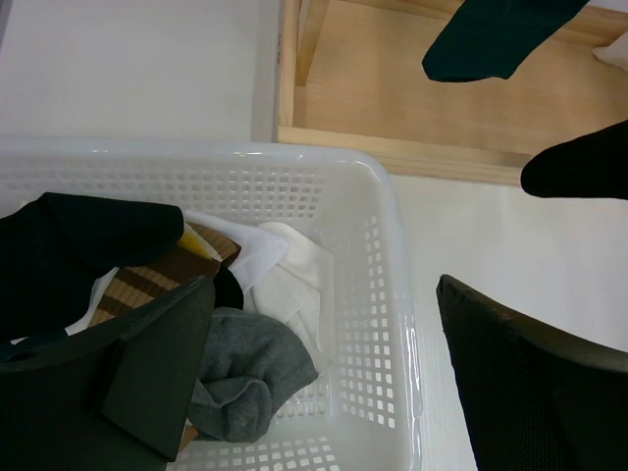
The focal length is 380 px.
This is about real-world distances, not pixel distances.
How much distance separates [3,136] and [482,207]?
443mm

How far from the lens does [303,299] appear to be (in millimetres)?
357

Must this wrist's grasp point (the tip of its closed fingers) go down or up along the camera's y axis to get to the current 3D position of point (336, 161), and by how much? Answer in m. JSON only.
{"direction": "up", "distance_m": 0.078}

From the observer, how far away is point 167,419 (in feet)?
0.353

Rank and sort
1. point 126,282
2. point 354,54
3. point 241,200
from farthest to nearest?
point 354,54, point 241,200, point 126,282

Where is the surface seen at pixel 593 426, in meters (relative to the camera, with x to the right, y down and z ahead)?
(0.045, 0.031, 0.062)

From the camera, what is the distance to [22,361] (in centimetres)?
6.9

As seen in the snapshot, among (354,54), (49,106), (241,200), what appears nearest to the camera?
(241,200)

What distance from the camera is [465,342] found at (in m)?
0.119

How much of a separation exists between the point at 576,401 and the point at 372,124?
0.397 meters

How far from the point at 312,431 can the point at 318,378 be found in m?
0.045

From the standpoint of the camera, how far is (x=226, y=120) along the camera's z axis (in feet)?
1.325

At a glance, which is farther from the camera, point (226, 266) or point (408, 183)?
point (408, 183)

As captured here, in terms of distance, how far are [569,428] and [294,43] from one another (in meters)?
0.388

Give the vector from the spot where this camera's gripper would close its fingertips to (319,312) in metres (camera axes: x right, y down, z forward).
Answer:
(-0.001, 0.052, 0.210)

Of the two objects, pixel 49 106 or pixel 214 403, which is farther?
pixel 49 106

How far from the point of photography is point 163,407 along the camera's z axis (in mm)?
105

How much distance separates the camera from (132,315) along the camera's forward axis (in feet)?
0.340

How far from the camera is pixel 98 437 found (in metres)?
0.077

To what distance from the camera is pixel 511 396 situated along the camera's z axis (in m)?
0.090

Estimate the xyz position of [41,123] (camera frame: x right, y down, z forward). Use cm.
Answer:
(-26.8, -10.9, 36.6)

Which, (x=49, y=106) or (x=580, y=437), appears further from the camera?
(x=49, y=106)

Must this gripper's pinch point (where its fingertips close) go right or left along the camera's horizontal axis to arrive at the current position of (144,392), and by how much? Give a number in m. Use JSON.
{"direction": "left", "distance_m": 0.045}

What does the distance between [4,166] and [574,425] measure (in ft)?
1.128

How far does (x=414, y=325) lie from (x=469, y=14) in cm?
22.4

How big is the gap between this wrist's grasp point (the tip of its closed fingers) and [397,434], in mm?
177

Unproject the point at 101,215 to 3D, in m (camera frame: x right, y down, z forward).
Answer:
(-0.172, -0.016, 0.301)
